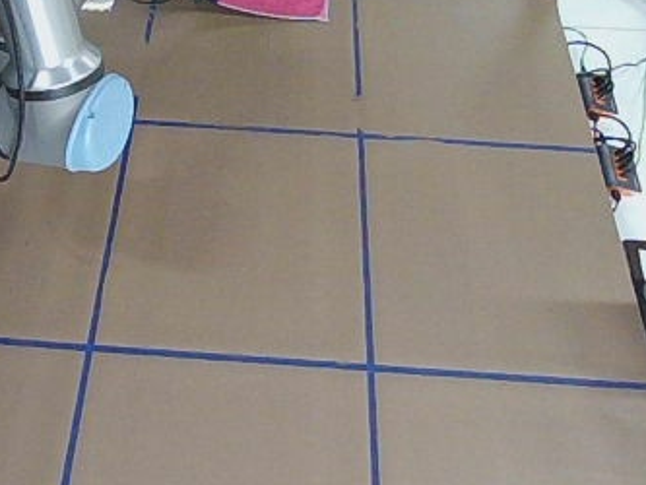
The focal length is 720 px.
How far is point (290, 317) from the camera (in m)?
1.05
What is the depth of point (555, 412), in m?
0.97
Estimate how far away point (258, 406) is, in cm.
97.6
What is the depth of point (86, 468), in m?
0.93
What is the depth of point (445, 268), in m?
1.09
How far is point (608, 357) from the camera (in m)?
1.01
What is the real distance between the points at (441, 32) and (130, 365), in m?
0.85
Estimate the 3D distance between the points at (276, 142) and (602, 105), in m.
0.65
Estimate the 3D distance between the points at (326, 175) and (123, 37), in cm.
47.8
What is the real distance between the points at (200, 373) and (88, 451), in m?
0.18
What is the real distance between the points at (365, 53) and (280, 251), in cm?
45.1
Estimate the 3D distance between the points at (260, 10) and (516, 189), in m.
0.58
